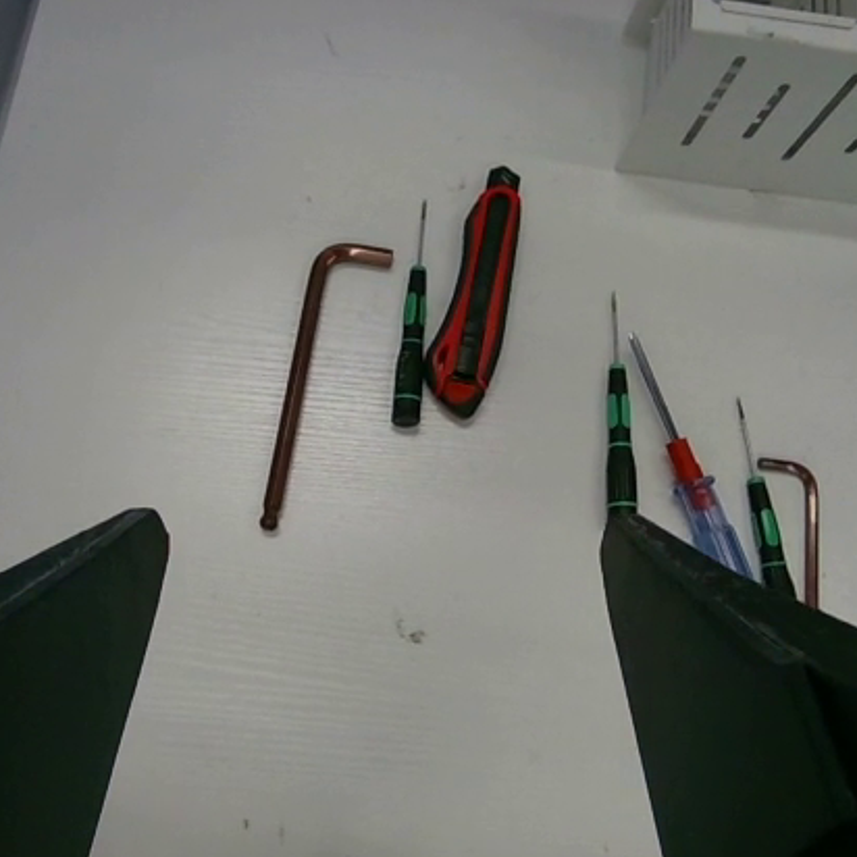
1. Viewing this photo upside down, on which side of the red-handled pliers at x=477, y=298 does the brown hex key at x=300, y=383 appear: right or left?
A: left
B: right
B: right
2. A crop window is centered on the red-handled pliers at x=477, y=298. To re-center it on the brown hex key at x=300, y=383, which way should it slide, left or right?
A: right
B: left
B: left
